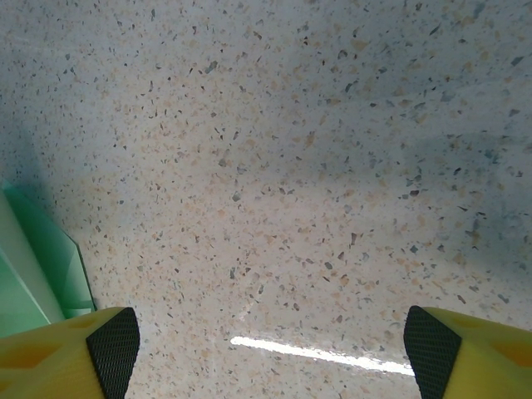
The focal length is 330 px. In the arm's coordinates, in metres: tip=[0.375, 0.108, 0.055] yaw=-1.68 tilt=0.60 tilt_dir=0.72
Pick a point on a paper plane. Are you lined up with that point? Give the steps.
Paper plane: at (46, 262)
Going straight down, the gripper lands at: (322, 278)
Error right in the picture ≈ -0.202 m
Error up in the picture ≈ -0.015 m, after correcting for the viewing angle (in raw pixels, the point is above the landing spot)
Picture right, in the arm's axes = (cos(yaw), sin(yaw)) = (cos(-1.68), sin(-1.68)) = (-0.109, -0.994)
Picture up, in the arm's axes = (-sin(yaw), cos(yaw)) = (0.994, -0.109)
Move = error right × picture right + error up × picture up = -0.202 × (-0.109, -0.994) + (-0.015) × (0.994, -0.109) = (0.007, 0.202) m
Goal = tip + move = (0.375, 0.108) + (0.007, 0.202) = (0.382, 0.310) m
Length of the move = √(0.007² + 0.202²) = 0.202 m
Lined up (within 0.02 m)? 0.202 ≥ 0.02, so no
